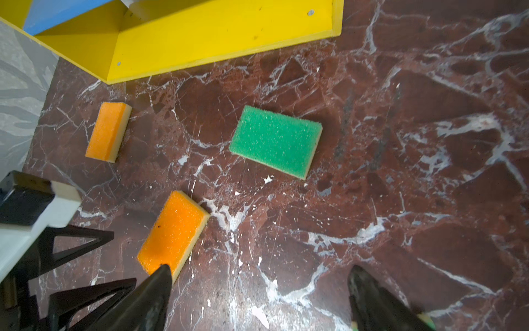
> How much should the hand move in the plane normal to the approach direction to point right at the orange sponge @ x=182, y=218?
11.3 cm left, then 9.8 cm down
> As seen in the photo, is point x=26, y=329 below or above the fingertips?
below
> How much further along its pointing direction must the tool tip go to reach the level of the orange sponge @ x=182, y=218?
15.0 cm
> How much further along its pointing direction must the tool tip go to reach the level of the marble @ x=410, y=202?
10.4 cm
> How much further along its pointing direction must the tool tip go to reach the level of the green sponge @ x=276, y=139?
17.4 cm
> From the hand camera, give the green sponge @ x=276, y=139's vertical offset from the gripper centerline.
0.7 cm up
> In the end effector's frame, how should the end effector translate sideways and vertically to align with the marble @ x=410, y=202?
16.5 cm right, then 3.5 cm down
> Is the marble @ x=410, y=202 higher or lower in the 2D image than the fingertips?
higher
